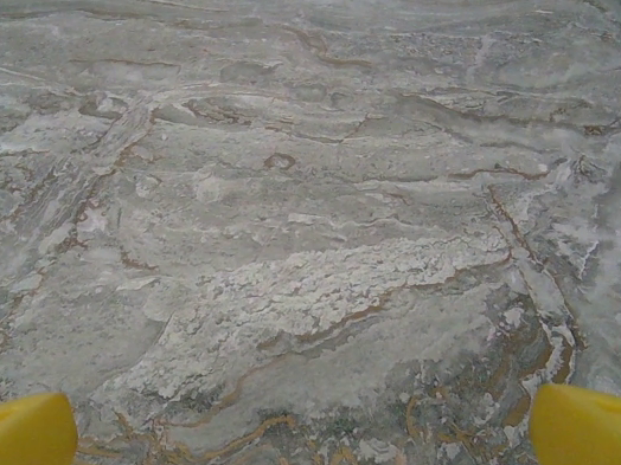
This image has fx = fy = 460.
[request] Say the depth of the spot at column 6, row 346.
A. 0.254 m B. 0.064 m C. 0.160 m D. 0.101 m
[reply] C
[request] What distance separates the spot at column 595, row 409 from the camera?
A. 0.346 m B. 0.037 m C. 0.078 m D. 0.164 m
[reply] C
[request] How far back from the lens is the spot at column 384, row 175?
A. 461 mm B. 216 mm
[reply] B
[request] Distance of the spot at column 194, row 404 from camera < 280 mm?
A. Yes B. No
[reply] A
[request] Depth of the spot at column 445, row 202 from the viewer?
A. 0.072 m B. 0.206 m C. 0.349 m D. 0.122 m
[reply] B
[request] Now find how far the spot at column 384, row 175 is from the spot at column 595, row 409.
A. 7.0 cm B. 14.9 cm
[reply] B
